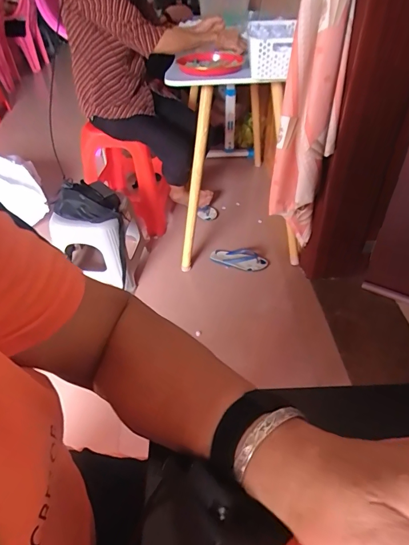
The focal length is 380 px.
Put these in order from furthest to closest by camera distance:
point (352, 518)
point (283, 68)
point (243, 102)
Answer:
point (243, 102)
point (283, 68)
point (352, 518)

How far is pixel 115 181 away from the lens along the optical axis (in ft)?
6.835

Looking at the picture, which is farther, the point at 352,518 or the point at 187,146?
the point at 187,146

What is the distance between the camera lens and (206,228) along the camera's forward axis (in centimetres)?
194.8

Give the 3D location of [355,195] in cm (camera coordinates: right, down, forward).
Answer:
(60.6, -30.9, 152.4)

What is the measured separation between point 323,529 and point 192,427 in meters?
0.103

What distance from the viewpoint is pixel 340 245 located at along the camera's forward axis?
1.555m

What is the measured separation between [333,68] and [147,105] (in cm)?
72.7

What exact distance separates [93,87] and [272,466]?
1.460m

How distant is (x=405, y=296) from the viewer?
144.4 cm

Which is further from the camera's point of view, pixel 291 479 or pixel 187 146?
pixel 187 146

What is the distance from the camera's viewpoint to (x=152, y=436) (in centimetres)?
29.1

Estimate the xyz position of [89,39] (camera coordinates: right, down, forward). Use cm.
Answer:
(-39.3, -79.7, 129.3)

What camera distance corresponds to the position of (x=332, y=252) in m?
1.583

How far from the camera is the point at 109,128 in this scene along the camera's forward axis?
1447 millimetres

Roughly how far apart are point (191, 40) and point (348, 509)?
1519mm

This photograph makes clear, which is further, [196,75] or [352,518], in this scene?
[196,75]

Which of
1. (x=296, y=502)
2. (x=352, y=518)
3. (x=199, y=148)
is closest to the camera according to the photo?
(x=352, y=518)

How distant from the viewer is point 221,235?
1.917m

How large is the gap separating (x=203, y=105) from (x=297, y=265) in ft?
2.437

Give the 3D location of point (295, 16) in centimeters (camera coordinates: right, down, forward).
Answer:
(29.0, -81.5, 120.3)

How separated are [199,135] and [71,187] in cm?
47.7

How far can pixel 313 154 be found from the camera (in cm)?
114.7
